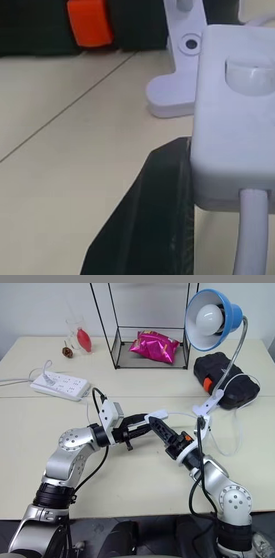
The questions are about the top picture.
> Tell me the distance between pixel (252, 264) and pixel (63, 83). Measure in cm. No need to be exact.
Looks like 31 cm.
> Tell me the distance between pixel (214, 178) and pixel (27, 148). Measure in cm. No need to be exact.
Looks like 23 cm.
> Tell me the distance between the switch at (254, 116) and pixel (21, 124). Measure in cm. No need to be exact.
Looks like 26 cm.
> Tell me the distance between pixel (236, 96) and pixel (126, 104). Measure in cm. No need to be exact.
Looks like 23 cm.
